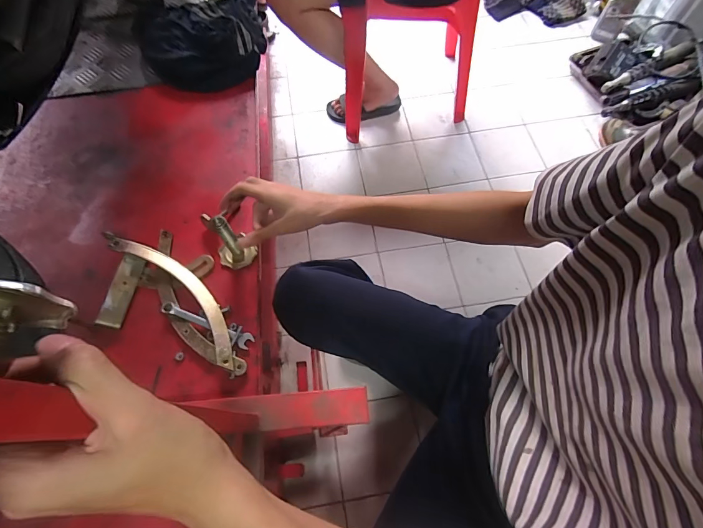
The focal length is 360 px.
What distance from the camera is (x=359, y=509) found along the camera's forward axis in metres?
0.839

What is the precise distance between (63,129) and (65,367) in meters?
0.721

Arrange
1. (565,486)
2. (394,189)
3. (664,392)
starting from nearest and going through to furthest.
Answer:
(664,392) → (565,486) → (394,189)

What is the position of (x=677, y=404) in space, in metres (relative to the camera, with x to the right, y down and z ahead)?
(0.200, 0.086, 0.222)

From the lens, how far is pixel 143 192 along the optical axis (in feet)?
2.000

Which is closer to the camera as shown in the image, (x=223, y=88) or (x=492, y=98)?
(x=223, y=88)

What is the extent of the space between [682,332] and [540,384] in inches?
7.90

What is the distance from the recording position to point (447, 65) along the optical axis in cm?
148.9

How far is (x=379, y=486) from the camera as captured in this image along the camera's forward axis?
2.749ft

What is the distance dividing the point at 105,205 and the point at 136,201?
49mm

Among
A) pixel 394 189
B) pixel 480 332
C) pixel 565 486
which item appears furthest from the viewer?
pixel 394 189

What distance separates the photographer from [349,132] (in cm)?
128.0

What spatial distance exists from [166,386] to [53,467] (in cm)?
36.4

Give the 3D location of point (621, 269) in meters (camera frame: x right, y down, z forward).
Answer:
(0.221, 0.004, 0.297)

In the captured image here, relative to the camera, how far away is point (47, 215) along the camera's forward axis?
0.594 meters

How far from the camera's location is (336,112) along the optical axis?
1314 millimetres

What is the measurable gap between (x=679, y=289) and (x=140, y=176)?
714 millimetres

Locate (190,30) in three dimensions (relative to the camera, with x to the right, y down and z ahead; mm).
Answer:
(-310, -447, 697)

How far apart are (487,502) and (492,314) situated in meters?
0.281

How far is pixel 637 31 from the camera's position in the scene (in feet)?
4.333

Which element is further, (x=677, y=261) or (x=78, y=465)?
(x=677, y=261)

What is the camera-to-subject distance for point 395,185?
121.6 centimetres
